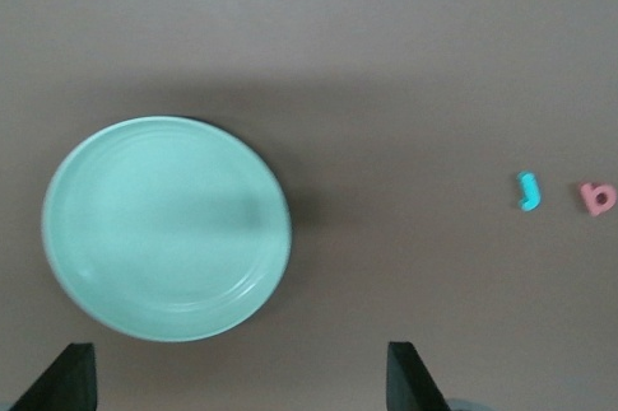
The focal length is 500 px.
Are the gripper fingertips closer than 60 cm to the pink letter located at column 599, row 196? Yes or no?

Yes

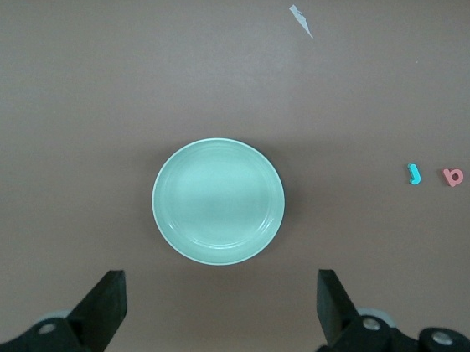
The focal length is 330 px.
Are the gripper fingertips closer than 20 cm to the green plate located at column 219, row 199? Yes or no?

No

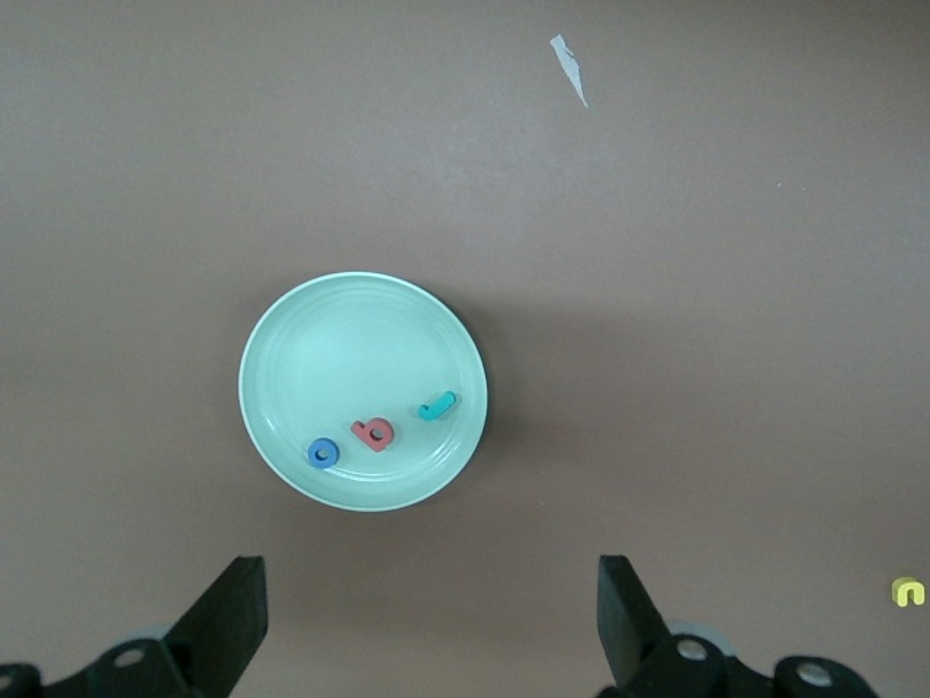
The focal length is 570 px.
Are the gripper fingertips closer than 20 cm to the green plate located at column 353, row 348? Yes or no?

No

